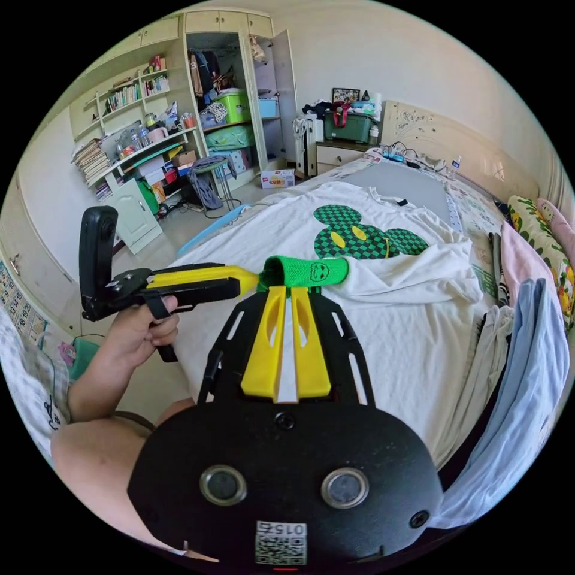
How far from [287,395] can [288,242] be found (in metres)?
0.35

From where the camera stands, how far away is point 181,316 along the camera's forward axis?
320mm

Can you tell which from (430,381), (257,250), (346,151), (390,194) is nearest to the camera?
(430,381)

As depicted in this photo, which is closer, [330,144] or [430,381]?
[430,381]

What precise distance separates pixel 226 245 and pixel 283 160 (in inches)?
128.26

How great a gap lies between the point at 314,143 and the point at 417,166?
1316mm

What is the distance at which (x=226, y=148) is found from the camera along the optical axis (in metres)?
1.82

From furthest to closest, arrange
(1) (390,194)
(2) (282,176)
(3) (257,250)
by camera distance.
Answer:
(2) (282,176) → (1) (390,194) → (3) (257,250)

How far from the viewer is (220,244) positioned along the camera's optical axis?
0.46 meters

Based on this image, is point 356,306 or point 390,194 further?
point 390,194

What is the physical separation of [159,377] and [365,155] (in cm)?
255.5

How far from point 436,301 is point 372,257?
184 mm

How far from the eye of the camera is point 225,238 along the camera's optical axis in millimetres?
480

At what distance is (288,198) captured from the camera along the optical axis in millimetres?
593

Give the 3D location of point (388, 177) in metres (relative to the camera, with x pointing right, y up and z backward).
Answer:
(0.614, 0.717, -0.797)

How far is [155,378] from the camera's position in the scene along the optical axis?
32.73 inches

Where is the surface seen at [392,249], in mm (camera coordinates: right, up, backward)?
(266, 113, -381)

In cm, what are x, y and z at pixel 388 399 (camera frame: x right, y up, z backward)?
(15.0, -16.1, -20.1)

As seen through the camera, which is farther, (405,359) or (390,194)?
(390,194)

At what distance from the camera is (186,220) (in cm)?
198.0

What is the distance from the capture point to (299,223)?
0.49 metres

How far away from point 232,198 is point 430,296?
8.080 ft

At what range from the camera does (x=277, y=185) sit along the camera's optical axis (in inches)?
83.96
